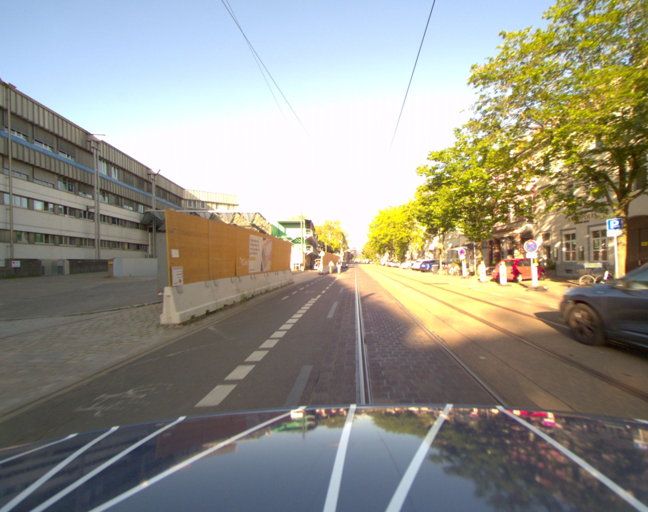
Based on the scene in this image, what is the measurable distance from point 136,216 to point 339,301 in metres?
41.8

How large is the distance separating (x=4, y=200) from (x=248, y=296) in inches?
1046

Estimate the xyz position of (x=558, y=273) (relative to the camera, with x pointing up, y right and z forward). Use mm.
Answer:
(-1309, 17390, 19277)

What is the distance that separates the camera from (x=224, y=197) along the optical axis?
62369 millimetres

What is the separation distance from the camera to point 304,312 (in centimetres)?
942

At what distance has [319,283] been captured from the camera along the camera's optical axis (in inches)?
836

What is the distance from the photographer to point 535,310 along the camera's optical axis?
8808mm

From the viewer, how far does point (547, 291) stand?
44.3 feet

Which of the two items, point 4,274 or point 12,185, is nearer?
point 4,274

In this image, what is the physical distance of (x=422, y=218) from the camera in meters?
33.8

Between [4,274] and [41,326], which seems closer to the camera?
[41,326]

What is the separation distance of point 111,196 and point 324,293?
3679 centimetres

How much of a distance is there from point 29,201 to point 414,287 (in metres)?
33.7

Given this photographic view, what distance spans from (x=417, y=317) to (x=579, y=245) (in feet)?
56.3

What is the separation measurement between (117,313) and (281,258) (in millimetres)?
9555

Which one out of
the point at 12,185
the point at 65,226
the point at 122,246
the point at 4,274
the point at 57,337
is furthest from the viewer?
the point at 122,246

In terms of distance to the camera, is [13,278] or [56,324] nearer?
[56,324]

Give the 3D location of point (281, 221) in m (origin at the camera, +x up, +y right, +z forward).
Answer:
(6.02, -7.23, 52.36)

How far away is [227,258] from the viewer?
11.1 m

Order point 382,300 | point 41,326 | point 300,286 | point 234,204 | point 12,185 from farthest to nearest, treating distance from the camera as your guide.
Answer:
point 234,204 → point 12,185 → point 300,286 → point 382,300 → point 41,326

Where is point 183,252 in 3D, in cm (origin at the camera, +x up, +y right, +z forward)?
(8, -387, 850)

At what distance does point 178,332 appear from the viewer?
7.71 metres

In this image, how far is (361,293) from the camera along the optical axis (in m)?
14.3
